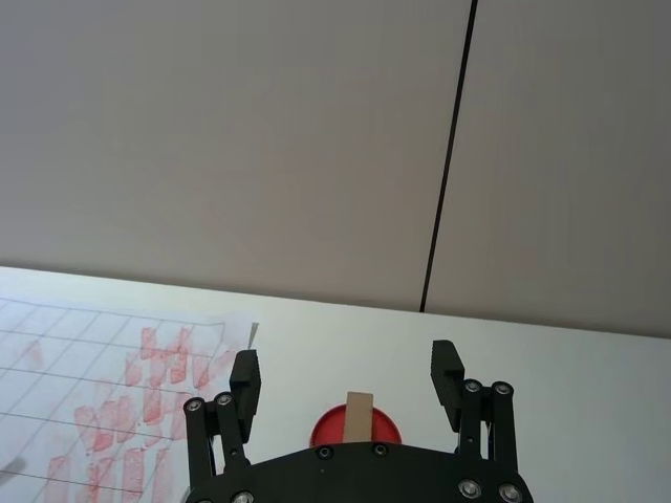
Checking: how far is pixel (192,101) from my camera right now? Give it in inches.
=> 13.1in
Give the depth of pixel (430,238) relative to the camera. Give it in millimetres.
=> 374mm
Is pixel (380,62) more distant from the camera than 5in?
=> yes
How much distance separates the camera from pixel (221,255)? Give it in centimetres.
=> 42.2cm
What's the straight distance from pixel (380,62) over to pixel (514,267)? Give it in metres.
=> 0.217m
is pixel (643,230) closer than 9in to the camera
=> no
